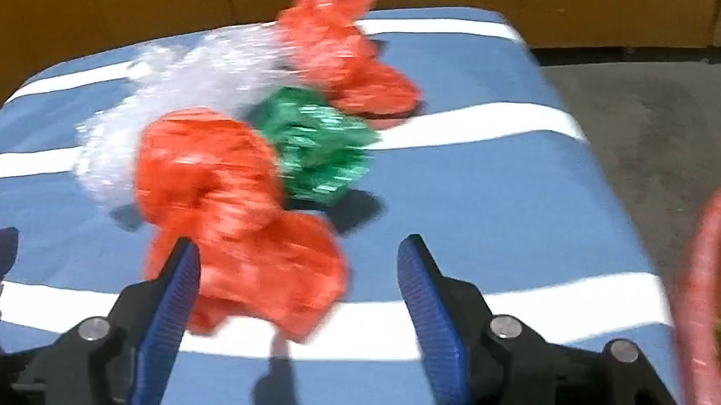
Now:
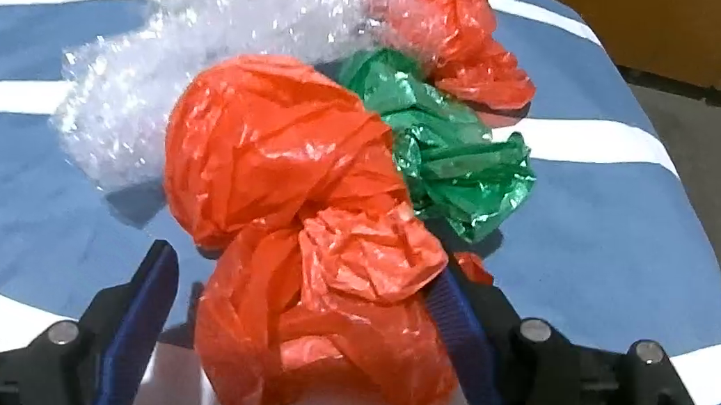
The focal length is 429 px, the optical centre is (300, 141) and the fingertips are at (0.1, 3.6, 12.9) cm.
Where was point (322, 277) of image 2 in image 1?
[207, 232]
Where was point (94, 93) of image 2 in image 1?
[98, 148]
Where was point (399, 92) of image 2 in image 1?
[279, 116]
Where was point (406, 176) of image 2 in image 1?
[288, 170]
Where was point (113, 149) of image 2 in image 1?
[111, 180]
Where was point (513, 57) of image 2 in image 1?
[396, 71]
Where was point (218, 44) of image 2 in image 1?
[170, 106]
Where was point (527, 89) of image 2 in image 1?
[408, 93]
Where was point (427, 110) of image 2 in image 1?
[304, 125]
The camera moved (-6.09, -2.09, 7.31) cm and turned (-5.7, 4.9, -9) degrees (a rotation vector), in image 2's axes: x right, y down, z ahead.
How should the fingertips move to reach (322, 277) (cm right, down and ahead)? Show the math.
Same point in image 1: (207, 232)
Lens distortion: small
With the camera's turn undone = (207, 232) rotated by (5.7, -4.9, 9) degrees = (160, 171)
Disparity in x = 160 - 322 = -162 px
Pixels from centre = 160 - 300 = -140 px
Depth = (focal length * move right - pixels from centre * move ahead) / disparity = (429 * (-6.09) - (-140) * 7.31) / (-162) = (-2612.61 - (-1023.4)) / (-162) = -1589.21 / (-162) = 9.8 cm
Right of the camera = (x - centre x) * depth / focal length = (322 - 300) * 9.8 / 429 = 0.5 cm
Down from the camera = (y - centre y) * depth / focal length = (277 - 141) * 9.8 / 429 = 3.1 cm
From the fingertips = (right, down, depth) - fingertips = (0.5, 3.1, 9.8) - (0.1, 3.6, 12.9) = (0.4, -0.5, -3.1) cm
Between the fingers? maybe
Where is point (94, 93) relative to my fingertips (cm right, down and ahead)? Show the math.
Same point in image 1: (98, 148)
Lens distortion: too large to triangulate
Depth ~ 15.6 cm
Right of the camera ~ -8.2 cm
Down from the camera ~ -1.9 cm
From the fingertips = (right, down, depth) - fingertips = (-8.2, -1.9, 15.6) - (0.1, 3.6, 12.9) = (-8.3, -5.5, 2.7) cm
Between the fingers? no
